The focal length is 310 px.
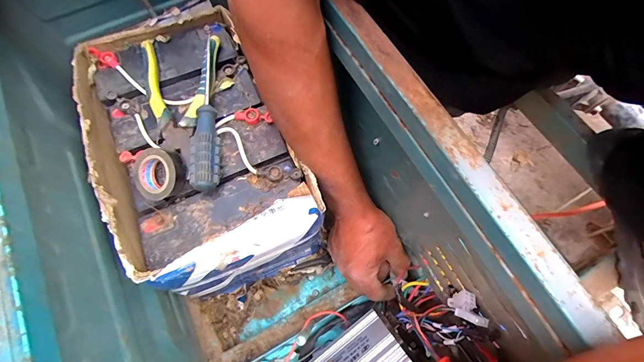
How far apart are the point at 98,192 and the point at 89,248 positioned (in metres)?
0.053

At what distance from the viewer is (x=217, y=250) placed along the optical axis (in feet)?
0.934

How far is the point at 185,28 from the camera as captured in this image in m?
0.408

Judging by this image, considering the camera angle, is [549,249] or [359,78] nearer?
[549,249]

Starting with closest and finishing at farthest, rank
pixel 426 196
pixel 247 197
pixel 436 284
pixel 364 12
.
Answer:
pixel 364 12 → pixel 426 196 → pixel 247 197 → pixel 436 284

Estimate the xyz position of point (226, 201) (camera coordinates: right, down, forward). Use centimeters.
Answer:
(-10.2, 2.2, 32.9)

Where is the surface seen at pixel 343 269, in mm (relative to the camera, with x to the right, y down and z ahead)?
(26, 107, 377)

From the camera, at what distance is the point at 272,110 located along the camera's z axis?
0.283 metres

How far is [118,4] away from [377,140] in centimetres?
36.5

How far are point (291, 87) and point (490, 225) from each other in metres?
0.173

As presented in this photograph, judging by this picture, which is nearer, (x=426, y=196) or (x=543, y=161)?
(x=426, y=196)

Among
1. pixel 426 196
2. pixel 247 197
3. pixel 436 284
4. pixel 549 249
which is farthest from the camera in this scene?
pixel 436 284

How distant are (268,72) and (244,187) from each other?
136 mm

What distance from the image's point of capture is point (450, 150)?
190mm

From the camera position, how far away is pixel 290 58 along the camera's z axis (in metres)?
0.233

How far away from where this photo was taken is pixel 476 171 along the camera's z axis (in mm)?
184

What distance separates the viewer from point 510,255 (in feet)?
0.574

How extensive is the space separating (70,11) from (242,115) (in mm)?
240

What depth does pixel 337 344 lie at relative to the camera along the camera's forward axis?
0.374 metres

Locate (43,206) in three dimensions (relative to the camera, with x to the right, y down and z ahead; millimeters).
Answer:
(-243, 22, 271)

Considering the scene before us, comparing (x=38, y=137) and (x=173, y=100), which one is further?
(x=173, y=100)

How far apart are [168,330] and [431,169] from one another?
338 millimetres

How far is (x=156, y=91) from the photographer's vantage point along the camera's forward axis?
1.165 ft
